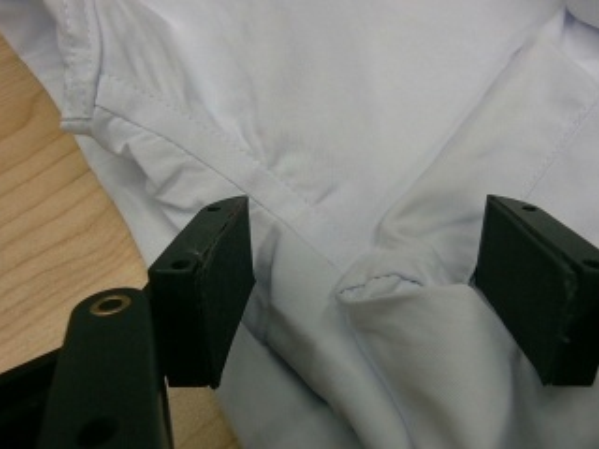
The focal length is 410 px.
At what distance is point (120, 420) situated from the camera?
1.87 inches

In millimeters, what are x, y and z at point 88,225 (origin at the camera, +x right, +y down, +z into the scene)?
(-62, 0, 126)

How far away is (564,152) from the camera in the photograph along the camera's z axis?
0.11 m

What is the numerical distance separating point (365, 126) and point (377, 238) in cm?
3.9

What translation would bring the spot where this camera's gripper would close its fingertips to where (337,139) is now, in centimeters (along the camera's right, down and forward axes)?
(-0.8, -3.3, 1.0)

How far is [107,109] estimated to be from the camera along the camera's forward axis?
0.12 meters

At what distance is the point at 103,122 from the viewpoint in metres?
0.12

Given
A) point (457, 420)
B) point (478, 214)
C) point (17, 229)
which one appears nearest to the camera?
point (457, 420)

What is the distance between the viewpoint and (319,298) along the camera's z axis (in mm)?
96

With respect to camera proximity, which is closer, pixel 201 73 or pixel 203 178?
pixel 203 178

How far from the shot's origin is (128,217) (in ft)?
0.39

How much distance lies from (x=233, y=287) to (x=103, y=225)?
61 millimetres

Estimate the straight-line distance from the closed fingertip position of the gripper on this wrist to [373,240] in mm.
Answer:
8

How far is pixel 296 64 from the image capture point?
14.0 centimetres

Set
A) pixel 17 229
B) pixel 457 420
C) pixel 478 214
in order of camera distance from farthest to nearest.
pixel 17 229
pixel 478 214
pixel 457 420

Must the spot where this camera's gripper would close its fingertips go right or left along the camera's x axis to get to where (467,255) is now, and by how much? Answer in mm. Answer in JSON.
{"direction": "right", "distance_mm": 23}

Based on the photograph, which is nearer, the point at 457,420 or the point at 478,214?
the point at 457,420

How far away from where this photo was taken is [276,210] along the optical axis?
0.11 meters

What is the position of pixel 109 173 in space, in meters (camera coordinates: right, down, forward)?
(-0.057, -0.016, 0.129)

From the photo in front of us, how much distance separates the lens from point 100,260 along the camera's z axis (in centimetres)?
12.0

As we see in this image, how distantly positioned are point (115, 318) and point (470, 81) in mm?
126

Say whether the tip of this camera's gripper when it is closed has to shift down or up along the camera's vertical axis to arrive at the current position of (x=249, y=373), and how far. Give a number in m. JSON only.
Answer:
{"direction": "down", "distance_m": 0.025}

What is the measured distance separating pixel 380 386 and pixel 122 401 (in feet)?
0.18

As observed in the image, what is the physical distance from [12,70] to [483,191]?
0.18 meters

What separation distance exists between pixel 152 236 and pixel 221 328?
0.142ft

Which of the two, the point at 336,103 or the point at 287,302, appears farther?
the point at 336,103

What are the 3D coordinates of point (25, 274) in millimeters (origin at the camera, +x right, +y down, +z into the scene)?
(-77, 14, 121)
